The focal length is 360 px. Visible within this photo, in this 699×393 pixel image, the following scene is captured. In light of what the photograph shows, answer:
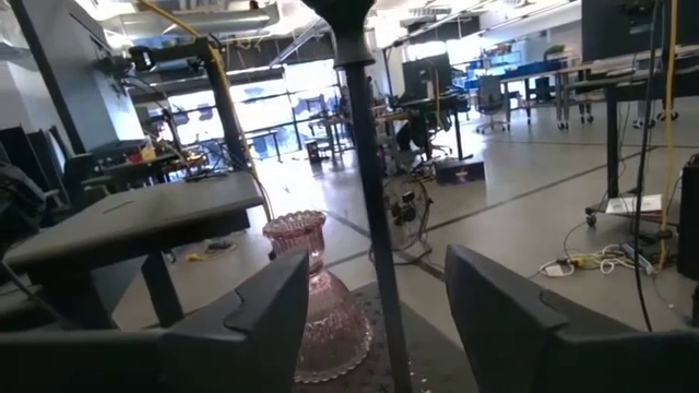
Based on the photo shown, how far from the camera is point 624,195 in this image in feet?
8.107

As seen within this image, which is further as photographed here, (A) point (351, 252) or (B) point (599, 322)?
(A) point (351, 252)

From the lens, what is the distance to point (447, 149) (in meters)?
4.622

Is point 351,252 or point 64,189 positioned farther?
point 64,189

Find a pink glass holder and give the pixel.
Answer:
[311, 295]

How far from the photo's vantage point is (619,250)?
2.061 m

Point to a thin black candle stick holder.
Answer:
(369,187)

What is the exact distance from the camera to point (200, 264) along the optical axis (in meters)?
3.160

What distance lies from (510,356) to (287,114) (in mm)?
5752

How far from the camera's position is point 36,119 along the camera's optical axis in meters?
4.473

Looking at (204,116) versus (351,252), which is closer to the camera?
(351,252)

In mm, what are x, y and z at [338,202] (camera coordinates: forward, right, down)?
(4024, -91, 47)

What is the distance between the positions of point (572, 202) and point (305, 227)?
3.273m

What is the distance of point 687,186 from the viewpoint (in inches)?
63.23

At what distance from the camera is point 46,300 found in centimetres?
61.2

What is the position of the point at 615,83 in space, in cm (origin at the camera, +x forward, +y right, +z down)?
(207.8, 159.9, -68.2)

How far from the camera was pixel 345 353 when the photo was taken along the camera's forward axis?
0.217m

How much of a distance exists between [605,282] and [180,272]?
10.013 feet

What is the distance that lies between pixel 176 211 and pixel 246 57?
5.356 m
